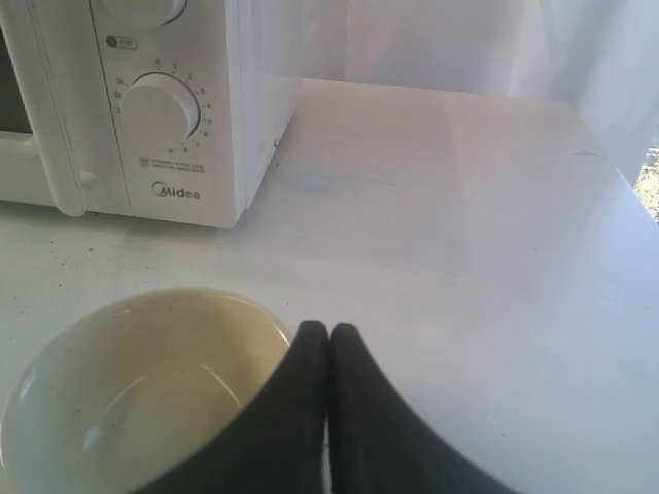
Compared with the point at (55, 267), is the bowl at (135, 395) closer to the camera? Yep
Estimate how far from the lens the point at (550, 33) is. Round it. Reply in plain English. About 0.71 meters from the camera.
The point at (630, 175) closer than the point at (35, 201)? Nope
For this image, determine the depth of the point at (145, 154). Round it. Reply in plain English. It's roughly 0.36 meters from the lens.
